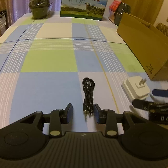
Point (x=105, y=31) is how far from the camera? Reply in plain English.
Estimated at 42.4 cm.
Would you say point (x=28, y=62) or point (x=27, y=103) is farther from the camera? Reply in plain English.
Point (x=28, y=62), by depth.
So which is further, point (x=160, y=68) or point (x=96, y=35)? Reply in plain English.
Point (x=96, y=35) is more distant.
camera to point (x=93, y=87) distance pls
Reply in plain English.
About 20.0 cm.
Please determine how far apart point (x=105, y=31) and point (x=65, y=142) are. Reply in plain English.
Looks like 49.3 cm.
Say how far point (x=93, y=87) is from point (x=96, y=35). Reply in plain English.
It's about 27.4 cm.
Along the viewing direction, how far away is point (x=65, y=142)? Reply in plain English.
5.2 cm.
